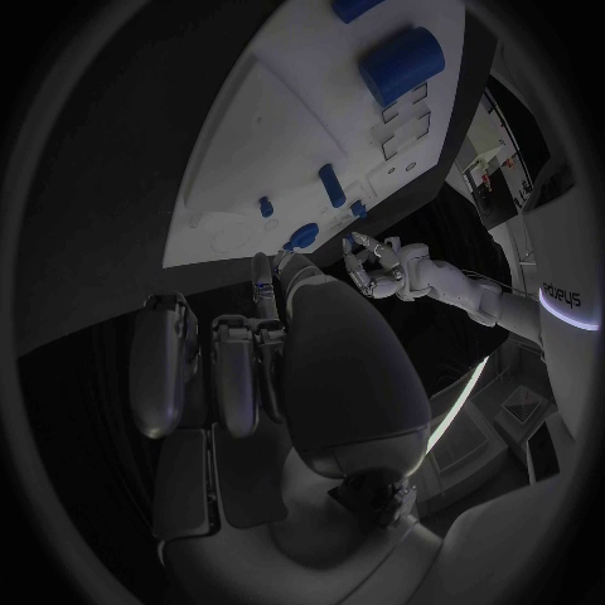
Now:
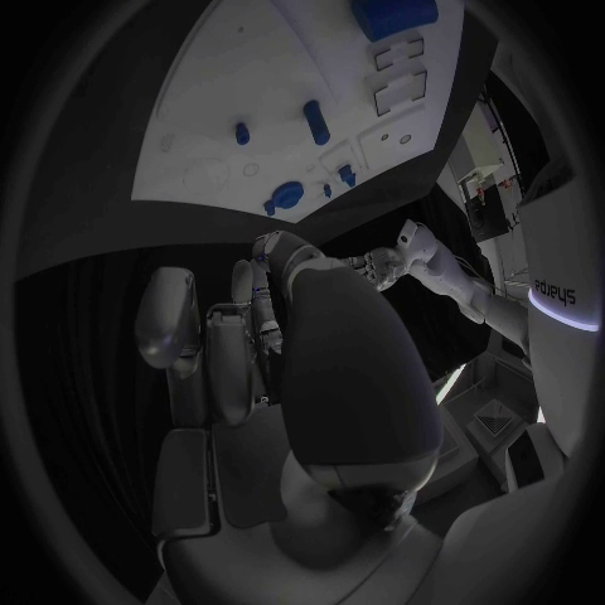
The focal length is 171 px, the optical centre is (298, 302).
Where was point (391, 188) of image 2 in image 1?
[399, 203]
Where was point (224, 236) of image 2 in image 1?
[247, 276]
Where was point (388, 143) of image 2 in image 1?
[395, 173]
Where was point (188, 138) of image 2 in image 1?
[214, 213]
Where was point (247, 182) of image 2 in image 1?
[268, 234]
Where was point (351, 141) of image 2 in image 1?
[360, 181]
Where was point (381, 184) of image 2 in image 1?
[389, 203]
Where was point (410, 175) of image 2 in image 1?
[416, 189]
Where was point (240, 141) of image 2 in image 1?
[265, 215]
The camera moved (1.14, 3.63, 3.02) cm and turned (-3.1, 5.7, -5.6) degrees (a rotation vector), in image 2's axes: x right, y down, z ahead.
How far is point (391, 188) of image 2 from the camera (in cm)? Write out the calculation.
In image 1: (399, 203)
Lens distortion: too large to triangulate
Depth: about 42.2 cm
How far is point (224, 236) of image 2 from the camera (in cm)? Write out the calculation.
In image 1: (247, 276)
Lens distortion: too large to triangulate
Depth: about 37.2 cm
